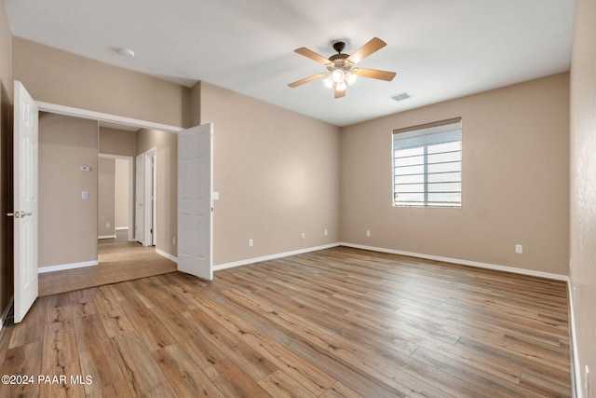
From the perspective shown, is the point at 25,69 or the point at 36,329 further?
the point at 25,69

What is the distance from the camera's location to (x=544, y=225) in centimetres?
382

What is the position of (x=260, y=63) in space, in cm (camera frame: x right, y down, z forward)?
(-49, -177, 346)

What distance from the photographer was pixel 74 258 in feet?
14.3

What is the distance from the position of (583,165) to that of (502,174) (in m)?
3.08

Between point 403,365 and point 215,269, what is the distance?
10.1 feet

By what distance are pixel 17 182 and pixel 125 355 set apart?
1.80m

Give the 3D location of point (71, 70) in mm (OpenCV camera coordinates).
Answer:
(-2736, -1551, 3195)

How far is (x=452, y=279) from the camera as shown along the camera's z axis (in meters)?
3.70

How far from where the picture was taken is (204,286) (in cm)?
341

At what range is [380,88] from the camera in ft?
13.6

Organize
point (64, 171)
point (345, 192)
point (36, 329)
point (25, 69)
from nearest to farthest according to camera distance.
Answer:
point (36, 329)
point (25, 69)
point (64, 171)
point (345, 192)

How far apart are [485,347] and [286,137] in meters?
4.39

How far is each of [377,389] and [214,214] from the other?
3.26 metres

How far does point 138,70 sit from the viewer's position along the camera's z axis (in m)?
3.66

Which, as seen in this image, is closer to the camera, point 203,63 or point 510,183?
point 203,63

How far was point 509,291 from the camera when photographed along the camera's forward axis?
10.6 ft

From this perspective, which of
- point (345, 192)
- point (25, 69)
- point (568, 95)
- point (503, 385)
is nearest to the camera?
point (503, 385)

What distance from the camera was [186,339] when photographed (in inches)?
83.3

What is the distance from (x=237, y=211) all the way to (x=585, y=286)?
4001mm

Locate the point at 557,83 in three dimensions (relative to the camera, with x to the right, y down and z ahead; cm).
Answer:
(362, -161, 370)

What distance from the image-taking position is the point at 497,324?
237 cm

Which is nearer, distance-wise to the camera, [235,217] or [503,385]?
[503,385]
